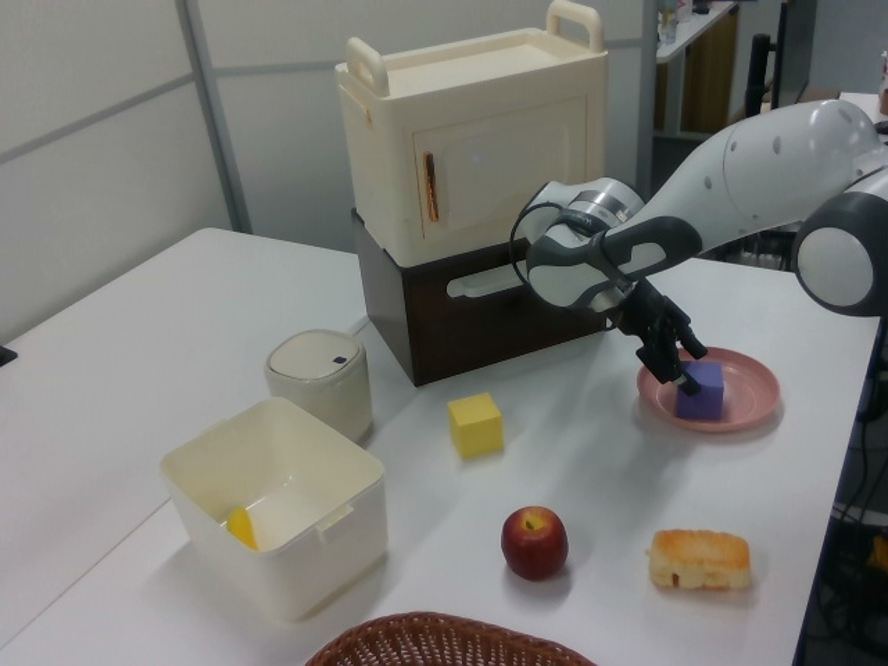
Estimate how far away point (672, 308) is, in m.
1.221
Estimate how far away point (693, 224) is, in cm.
85.3
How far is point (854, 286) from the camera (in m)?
0.676
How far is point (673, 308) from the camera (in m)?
1.222
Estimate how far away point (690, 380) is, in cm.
114.9
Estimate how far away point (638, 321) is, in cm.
114.2
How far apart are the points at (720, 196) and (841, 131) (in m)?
0.123
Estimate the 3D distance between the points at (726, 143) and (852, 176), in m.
0.125
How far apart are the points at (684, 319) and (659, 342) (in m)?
0.104
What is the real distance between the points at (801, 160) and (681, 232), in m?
0.144
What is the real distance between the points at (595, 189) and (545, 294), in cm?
14.6
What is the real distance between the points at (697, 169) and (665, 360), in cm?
35.0
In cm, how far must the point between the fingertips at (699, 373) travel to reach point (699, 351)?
4.4
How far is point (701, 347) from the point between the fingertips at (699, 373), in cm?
4.6
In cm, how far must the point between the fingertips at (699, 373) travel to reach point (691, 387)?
5.9
